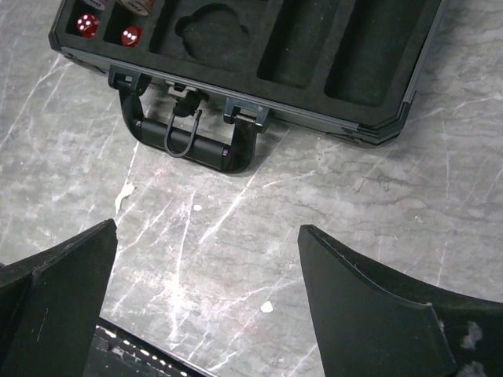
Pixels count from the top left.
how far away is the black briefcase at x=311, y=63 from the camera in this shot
About 26.2 cm.
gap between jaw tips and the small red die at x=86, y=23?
About 28.2 cm.
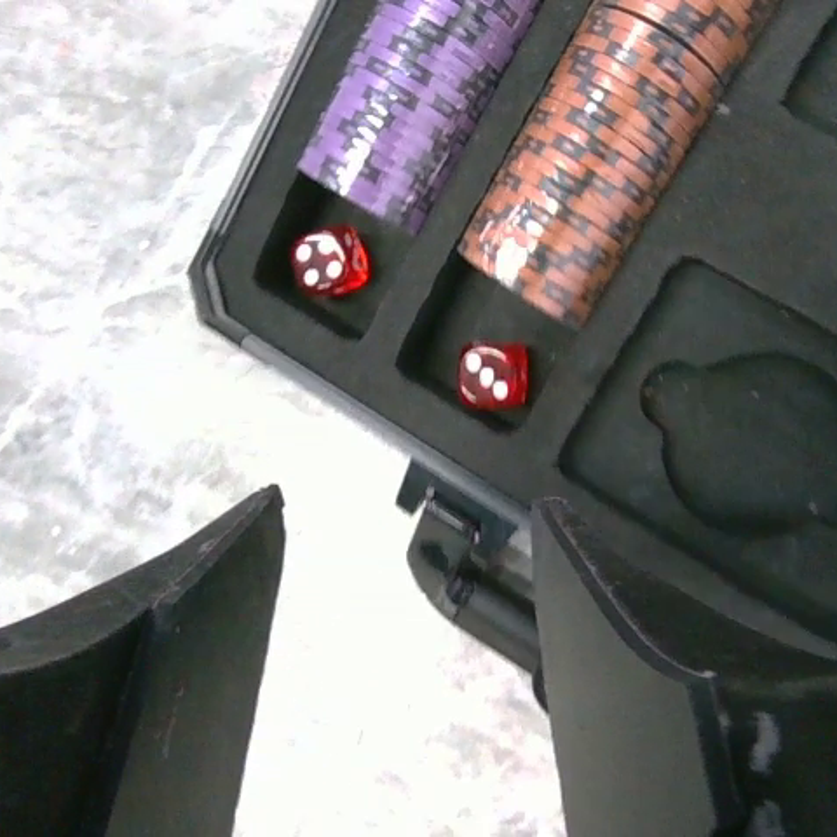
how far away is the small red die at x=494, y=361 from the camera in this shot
About 21.2 cm.
